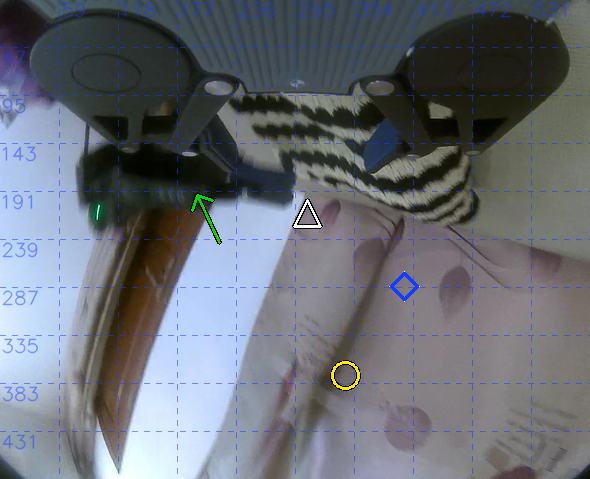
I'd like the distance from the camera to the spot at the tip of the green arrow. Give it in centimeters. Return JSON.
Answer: {"value_cm": 17}
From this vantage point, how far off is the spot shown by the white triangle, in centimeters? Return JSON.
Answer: {"value_cm": 62}
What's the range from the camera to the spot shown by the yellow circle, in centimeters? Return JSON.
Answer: {"value_cm": 41}
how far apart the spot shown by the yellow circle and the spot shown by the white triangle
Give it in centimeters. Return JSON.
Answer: {"value_cm": 36}
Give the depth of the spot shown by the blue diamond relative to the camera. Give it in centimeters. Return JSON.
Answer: {"value_cm": 42}
